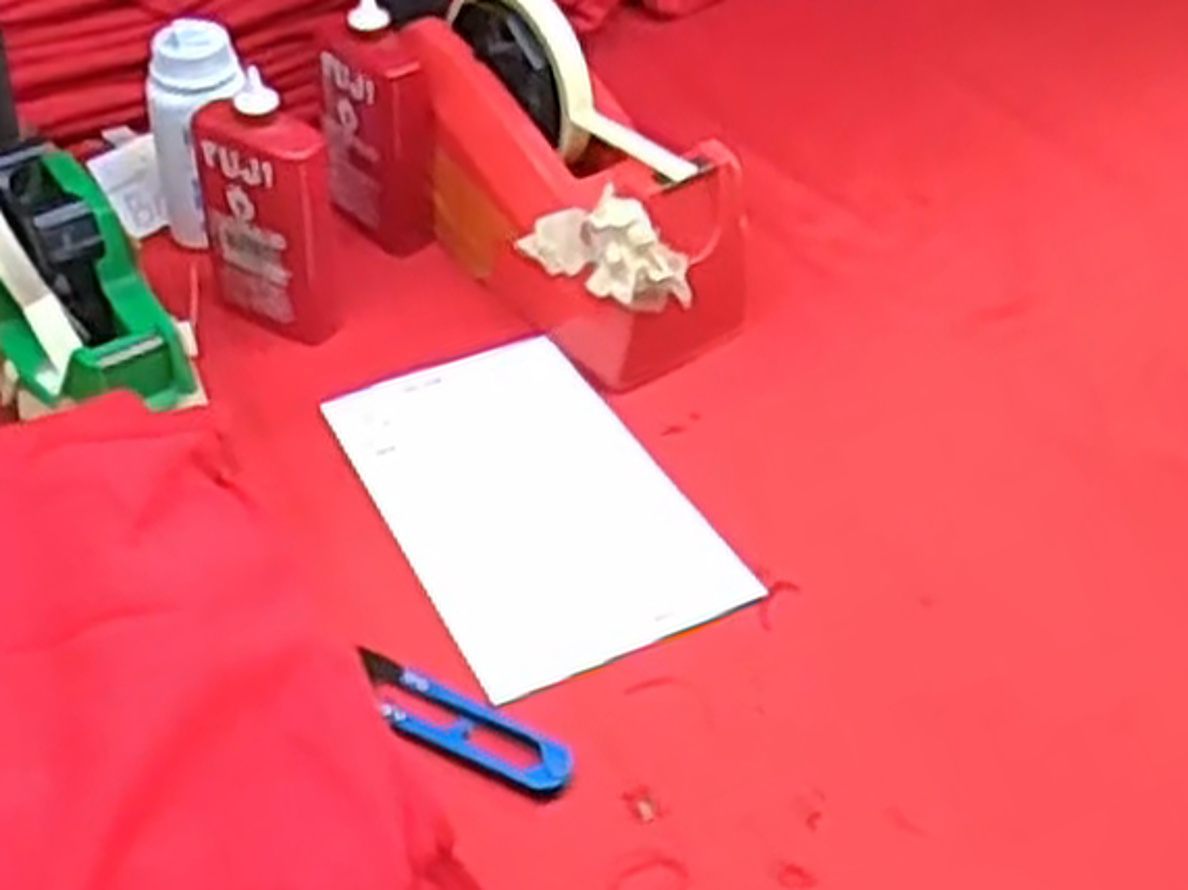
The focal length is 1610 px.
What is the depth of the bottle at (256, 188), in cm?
66.3
